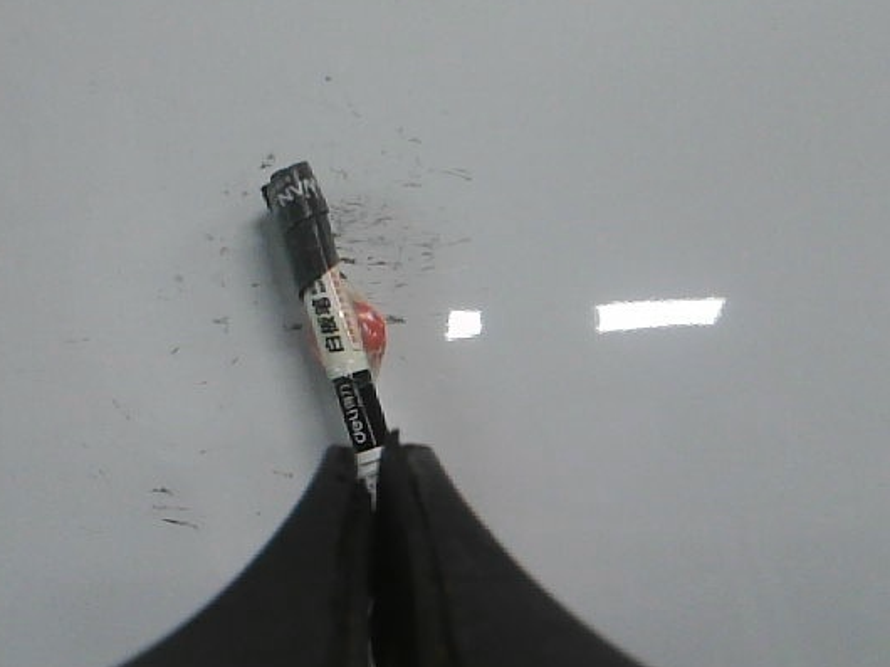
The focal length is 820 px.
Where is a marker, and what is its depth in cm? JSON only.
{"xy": [298, 204], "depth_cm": 27.1}
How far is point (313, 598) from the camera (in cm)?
7.9
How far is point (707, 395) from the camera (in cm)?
33.0
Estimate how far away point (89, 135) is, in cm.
33.2
